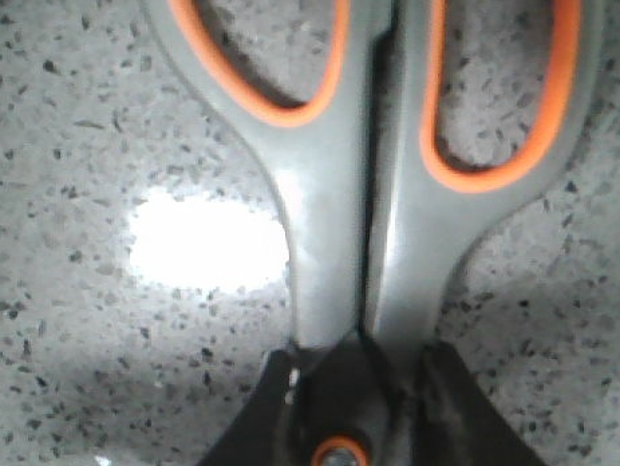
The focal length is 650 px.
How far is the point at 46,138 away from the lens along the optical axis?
0.418 feet

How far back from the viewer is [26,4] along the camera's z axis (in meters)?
0.124

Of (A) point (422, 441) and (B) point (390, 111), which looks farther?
(B) point (390, 111)

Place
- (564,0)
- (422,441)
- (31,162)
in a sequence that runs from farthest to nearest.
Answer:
(31,162) > (564,0) > (422,441)

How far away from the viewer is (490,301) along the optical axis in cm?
12.4

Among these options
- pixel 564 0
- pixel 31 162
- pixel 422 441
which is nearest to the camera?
pixel 422 441

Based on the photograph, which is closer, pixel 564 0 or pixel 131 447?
pixel 564 0

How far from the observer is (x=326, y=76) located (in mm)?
109

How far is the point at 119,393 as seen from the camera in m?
0.134

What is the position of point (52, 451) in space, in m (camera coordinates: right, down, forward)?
(-0.051, 0.044, 0.137)

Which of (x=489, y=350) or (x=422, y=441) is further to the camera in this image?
(x=489, y=350)

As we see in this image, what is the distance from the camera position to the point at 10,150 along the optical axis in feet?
0.421

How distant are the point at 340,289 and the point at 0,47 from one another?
77 mm

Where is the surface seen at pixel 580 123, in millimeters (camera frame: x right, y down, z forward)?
(46, -19, 109)

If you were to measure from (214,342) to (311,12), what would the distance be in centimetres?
6.5

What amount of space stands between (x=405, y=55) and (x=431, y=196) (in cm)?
2.4

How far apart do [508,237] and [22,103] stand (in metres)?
0.095

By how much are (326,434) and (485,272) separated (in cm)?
4.2

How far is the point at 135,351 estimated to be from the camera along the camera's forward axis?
0.433ft

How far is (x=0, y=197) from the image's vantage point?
0.426 feet

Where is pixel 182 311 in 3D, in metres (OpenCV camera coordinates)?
(-0.025, 0.015, 0.130)

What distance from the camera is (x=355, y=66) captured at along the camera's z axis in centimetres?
10.7
